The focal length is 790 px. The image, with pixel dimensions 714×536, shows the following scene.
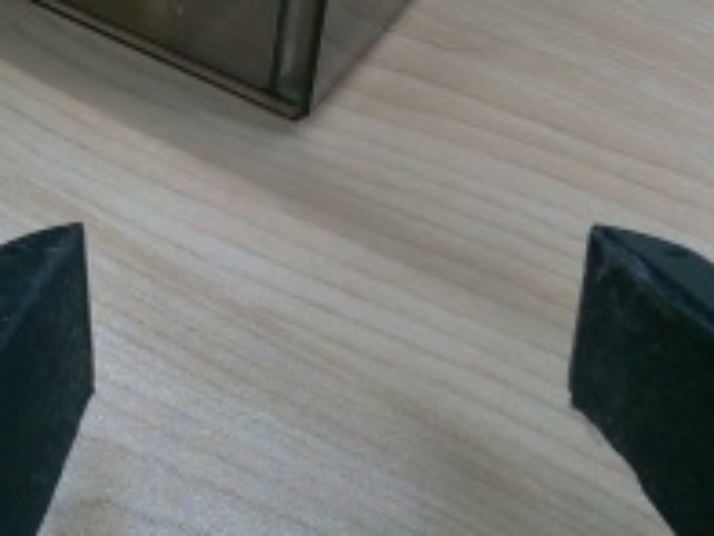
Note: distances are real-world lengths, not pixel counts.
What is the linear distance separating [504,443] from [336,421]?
0.086 ft

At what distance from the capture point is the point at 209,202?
5.77 inches

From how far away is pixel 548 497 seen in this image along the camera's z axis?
124mm

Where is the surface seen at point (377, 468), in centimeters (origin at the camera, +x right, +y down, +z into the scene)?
(0.3, 3.0, 12.2)

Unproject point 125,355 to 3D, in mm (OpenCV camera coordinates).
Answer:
(-37, 14, 125)

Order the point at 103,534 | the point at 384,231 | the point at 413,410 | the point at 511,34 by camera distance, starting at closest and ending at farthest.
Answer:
the point at 103,534, the point at 413,410, the point at 384,231, the point at 511,34

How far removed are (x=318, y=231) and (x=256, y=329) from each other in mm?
24

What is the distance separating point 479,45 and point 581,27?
29mm

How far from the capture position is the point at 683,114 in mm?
183

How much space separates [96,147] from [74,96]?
0.016 m

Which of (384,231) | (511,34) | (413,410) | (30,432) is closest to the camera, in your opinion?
(30,432)

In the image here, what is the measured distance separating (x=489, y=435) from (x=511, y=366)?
14mm

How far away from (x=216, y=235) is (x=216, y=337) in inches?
0.85

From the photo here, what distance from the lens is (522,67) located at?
185 millimetres

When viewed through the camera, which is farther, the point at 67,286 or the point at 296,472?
the point at 296,472

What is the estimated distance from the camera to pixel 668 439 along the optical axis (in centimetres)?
8.5

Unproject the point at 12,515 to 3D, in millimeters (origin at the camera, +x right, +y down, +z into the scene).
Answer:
(-30, 22, 68)

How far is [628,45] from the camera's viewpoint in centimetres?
19.7

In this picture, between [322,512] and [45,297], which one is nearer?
[45,297]

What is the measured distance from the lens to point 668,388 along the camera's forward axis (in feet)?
0.277

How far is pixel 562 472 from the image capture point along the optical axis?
0.416 feet

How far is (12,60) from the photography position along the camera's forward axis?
0.526ft

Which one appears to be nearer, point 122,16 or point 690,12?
point 122,16
